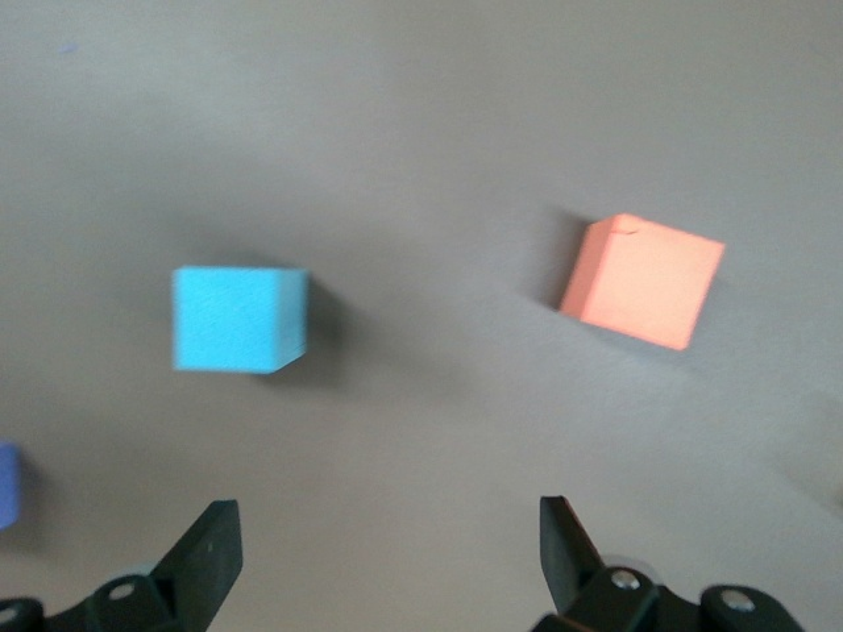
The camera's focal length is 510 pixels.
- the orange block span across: 0.075 m.
